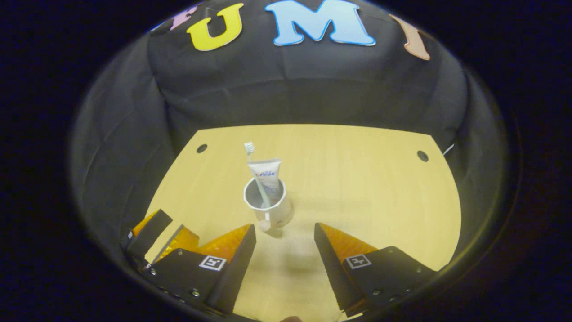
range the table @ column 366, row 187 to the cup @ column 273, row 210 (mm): 267
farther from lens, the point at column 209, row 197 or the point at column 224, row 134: point at column 224, row 134
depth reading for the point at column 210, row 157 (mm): 517
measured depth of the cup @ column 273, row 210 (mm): 231
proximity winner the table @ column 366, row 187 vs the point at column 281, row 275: point at column 281, row 275
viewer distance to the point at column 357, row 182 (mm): 360
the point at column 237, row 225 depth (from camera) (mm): 327
